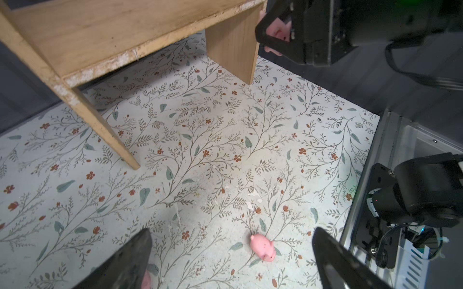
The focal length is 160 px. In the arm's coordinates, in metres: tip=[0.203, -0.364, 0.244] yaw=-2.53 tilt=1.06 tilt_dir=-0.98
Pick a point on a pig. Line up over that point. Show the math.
Pig: at (262, 247)
Where the gripper would land: (225, 254)
Gap right in the picture: about 0.063 m
Gap up in the picture: about 0.008 m
Picture right, in the arm's axes = (cos(yaw), sin(yaw)) = (cos(-2.53), sin(-2.53)) = (-0.819, -0.574)
Picture up, in the arm's axes = (-sin(yaw), cos(yaw)) = (0.574, -0.819)
Move = gap right * picture right + gap up * picture up = 0.063 * (-0.819, -0.574) + 0.008 * (0.574, -0.819) = (-0.047, -0.043) m
New position = tip + move = (0.203, -0.364) + (-0.047, -0.043) = (0.156, -0.407) m
Length of the move = sqrt((-0.047)^2 + (-0.043)^2) = 0.064 m
Lined up before the move (within 0.02 m)? 0.064 >= 0.02, so no
